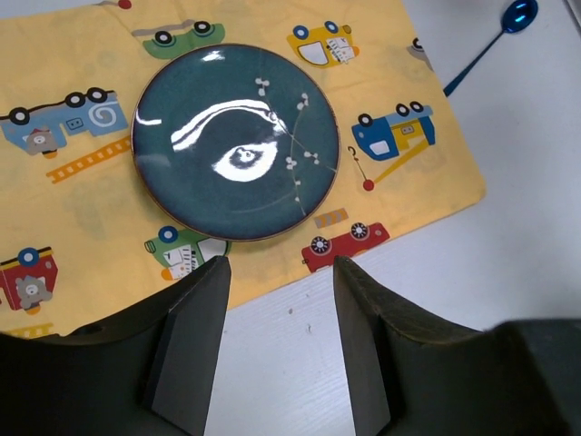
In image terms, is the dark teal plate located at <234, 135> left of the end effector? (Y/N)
Y
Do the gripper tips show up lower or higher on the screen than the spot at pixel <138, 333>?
higher
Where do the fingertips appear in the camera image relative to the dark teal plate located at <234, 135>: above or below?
below
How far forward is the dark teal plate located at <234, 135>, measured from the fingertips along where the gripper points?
23.5 cm
